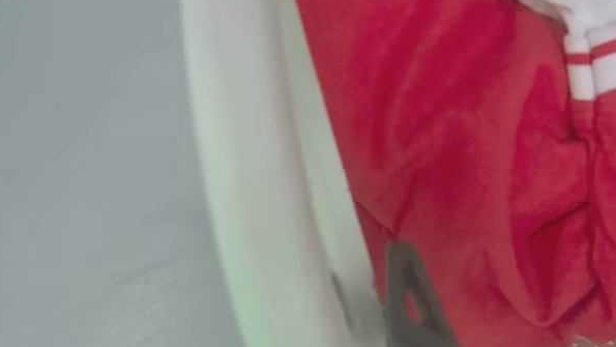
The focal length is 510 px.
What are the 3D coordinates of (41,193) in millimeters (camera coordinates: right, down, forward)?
(-131, 10, 268)

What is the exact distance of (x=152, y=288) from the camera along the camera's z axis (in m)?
0.274

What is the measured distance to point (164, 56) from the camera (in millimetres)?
265

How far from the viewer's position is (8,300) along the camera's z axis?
0.272m

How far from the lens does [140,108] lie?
0.874 ft

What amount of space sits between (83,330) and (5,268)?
0.160 ft

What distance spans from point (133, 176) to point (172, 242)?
39mm

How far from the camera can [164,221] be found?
272 mm

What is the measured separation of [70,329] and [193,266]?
71mm

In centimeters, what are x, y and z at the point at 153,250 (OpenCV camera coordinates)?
(-7.9, 4.0, 27.3)

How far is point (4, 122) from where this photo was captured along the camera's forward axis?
0.265 m

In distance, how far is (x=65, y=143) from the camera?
267 millimetres

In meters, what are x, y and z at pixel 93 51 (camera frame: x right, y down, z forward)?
(-0.101, -0.058, 0.263)

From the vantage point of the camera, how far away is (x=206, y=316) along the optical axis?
27.5 cm

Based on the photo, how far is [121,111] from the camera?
26.6 cm
